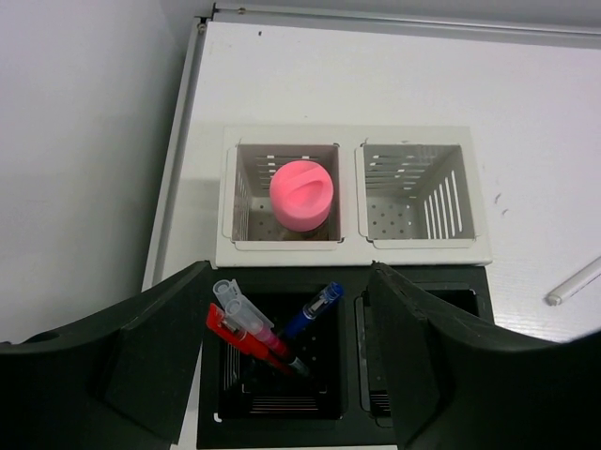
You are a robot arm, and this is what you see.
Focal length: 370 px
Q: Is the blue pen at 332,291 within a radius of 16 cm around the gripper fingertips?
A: yes
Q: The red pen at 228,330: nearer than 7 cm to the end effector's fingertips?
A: no
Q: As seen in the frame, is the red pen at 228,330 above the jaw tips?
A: no
